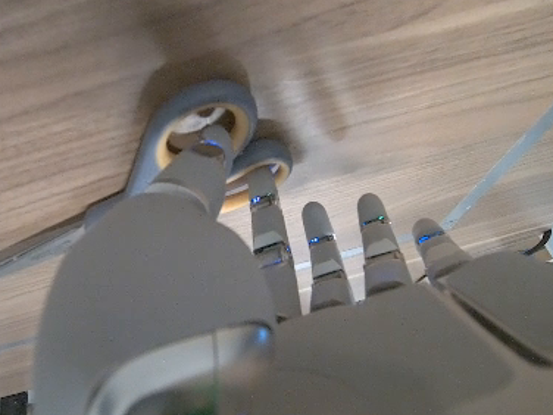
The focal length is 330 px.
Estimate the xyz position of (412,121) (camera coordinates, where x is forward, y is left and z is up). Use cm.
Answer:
(19.8, -7.5, 4.4)

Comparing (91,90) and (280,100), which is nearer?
(91,90)

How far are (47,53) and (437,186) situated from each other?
274mm

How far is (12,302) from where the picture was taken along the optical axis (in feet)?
0.783

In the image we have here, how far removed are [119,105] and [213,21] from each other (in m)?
0.049

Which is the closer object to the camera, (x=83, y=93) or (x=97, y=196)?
(x=83, y=93)

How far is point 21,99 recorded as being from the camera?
11.2 centimetres

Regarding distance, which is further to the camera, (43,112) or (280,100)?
(280,100)

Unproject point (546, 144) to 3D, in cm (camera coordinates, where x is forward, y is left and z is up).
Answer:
(27.4, -20.0, 4.2)

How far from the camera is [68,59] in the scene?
0.107m

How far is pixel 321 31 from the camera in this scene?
131 mm

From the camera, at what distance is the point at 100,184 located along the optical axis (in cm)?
16.1

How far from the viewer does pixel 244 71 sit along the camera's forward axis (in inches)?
5.27

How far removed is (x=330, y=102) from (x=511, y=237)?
0.461m

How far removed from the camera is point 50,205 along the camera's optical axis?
0.161 metres

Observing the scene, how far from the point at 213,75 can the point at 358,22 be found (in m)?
0.058

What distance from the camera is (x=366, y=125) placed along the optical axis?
188 mm

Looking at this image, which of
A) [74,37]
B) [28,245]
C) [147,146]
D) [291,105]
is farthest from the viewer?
[28,245]

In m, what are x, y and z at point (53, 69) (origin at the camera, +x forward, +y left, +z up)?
(0.108, 0.078, 0.044)

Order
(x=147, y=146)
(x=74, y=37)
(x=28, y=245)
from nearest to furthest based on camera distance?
(x=74, y=37)
(x=147, y=146)
(x=28, y=245)

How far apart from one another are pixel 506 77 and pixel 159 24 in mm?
178

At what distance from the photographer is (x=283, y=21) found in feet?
0.400

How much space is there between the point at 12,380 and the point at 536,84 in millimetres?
663
